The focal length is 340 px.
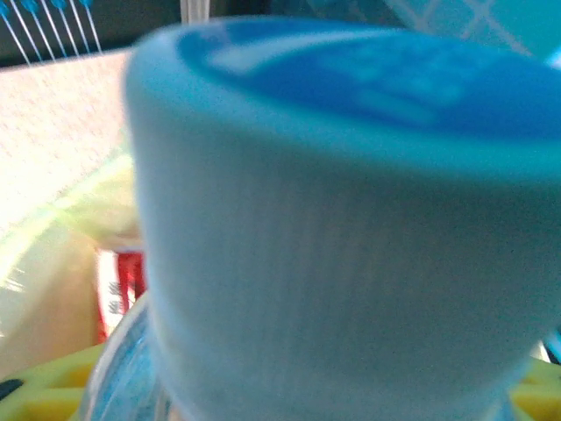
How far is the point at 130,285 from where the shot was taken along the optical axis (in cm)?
15.8

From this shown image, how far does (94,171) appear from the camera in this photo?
0.165m

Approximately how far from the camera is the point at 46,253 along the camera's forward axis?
0.152 metres

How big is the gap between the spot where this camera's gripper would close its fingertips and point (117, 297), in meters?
0.102

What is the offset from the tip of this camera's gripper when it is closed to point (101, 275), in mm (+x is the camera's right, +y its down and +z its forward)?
(-88, -5, 70)

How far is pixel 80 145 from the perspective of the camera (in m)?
0.499

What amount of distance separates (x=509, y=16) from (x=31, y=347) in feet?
1.069

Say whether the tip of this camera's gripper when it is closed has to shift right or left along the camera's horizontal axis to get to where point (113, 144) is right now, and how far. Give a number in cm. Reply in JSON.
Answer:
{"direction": "left", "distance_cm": 25.4}

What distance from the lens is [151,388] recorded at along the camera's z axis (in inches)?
2.42

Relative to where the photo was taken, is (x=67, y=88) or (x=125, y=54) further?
(x=125, y=54)

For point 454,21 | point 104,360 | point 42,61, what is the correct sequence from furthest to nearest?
1. point 42,61
2. point 454,21
3. point 104,360

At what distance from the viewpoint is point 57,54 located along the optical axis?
0.561m

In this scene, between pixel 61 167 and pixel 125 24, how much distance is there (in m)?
0.280

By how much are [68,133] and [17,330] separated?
1.469ft

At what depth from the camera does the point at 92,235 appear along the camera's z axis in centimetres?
17.7

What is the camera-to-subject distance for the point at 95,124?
520 mm

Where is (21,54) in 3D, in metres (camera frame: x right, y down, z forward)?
(-0.409, -0.250, 0.534)

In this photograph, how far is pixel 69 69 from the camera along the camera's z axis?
0.555 metres

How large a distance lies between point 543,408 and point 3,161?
59.6 cm

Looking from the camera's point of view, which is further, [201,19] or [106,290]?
[201,19]

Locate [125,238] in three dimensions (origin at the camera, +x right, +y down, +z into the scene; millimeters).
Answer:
(-86, 13, 187)

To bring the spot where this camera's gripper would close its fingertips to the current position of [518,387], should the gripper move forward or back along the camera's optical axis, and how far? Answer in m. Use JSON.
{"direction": "back", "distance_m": 0.034}

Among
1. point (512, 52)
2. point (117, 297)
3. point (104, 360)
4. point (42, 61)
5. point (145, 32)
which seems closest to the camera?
point (104, 360)

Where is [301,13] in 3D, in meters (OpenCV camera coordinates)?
(0.022, -0.233, 0.396)

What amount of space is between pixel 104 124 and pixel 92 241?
41.2cm

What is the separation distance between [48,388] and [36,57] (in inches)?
26.29
